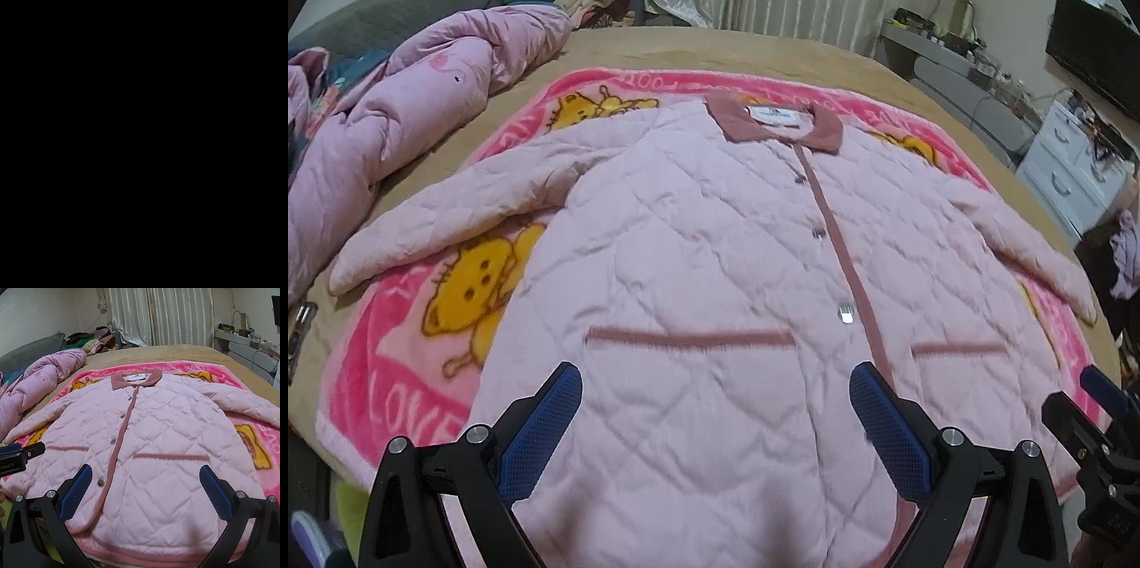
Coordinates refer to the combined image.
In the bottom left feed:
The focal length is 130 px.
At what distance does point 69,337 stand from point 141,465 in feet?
7.85

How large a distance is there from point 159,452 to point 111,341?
8.270ft

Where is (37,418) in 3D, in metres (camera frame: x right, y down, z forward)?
(-0.457, -0.043, 0.459)

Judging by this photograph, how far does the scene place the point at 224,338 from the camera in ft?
5.31

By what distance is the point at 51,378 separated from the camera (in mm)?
776

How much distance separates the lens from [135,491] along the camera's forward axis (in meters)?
0.19

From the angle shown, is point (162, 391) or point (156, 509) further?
point (162, 391)

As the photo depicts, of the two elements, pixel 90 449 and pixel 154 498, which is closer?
pixel 154 498

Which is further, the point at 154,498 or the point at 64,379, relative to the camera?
the point at 64,379

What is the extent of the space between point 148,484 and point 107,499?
2.84 inches

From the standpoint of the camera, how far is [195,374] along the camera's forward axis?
57.8 centimetres

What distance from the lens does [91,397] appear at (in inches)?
19.39

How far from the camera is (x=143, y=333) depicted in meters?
2.14

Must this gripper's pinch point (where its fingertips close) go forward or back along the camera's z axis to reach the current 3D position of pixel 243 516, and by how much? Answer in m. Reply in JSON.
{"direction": "back", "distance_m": 0.088}

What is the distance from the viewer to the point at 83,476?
93 millimetres

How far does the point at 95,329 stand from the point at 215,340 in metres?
2.53

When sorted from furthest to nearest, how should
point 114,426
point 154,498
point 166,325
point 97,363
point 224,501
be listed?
1. point 166,325
2. point 97,363
3. point 114,426
4. point 154,498
5. point 224,501

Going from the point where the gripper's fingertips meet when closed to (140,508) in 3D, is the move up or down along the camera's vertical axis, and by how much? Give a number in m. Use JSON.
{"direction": "down", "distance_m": 0.076}

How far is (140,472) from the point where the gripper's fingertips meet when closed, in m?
0.09

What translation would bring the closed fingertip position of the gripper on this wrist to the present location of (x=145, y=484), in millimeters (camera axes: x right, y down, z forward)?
(1, 51, 65)

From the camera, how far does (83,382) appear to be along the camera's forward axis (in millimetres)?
711

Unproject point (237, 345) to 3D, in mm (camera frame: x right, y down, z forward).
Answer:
(1502, -1297, 1326)

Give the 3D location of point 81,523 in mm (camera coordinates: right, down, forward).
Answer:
(-96, 152, 157)

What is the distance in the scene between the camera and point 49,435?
335 millimetres

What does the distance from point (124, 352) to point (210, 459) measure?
152.3 centimetres

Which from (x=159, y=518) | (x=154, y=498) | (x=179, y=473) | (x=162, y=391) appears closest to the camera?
(x=159, y=518)

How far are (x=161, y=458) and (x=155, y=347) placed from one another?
157.9 centimetres
